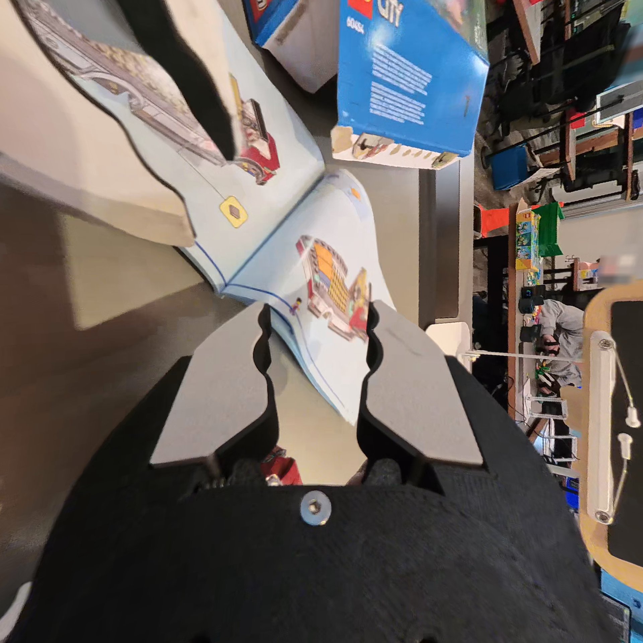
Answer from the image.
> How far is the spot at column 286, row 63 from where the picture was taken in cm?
18.3 cm
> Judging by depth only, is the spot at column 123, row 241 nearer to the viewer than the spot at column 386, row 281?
yep
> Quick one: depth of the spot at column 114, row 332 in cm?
13.0 cm
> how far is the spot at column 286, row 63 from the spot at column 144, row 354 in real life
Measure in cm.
20.8 cm
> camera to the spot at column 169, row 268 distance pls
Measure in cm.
14.6 cm
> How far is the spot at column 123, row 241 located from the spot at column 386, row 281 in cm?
22.8 cm
